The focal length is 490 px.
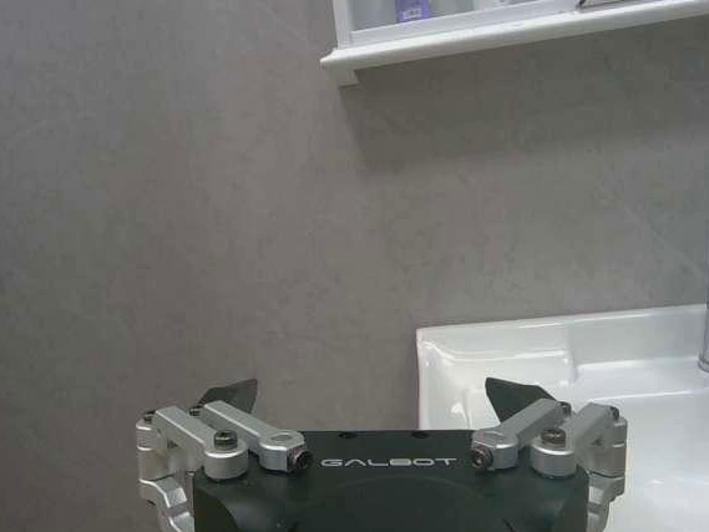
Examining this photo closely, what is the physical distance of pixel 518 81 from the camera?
662 millimetres

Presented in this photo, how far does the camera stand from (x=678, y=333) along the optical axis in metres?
0.671

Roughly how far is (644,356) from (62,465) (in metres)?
0.936

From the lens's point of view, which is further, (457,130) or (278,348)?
(278,348)

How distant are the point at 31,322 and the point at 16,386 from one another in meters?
0.121

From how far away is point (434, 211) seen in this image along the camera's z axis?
0.703 metres

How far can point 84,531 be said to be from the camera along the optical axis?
848 mm

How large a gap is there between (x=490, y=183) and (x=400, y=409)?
36.6 cm

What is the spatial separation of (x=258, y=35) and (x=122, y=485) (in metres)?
0.756

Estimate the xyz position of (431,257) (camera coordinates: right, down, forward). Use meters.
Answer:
(0.112, -0.012, 0.716)

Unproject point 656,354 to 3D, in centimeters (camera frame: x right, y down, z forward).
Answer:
(41.6, 12.2, 67.7)

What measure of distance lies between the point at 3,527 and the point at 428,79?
1047 millimetres

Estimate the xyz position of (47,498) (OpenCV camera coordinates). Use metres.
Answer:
(-0.537, 0.409, 0.838)

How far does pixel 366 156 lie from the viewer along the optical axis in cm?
69.6

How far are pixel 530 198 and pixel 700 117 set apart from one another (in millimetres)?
235

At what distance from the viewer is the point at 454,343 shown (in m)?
0.695

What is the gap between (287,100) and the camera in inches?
27.08

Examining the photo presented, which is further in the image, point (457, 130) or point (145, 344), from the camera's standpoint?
point (145, 344)

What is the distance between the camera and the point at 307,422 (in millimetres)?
746

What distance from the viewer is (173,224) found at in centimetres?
73.0
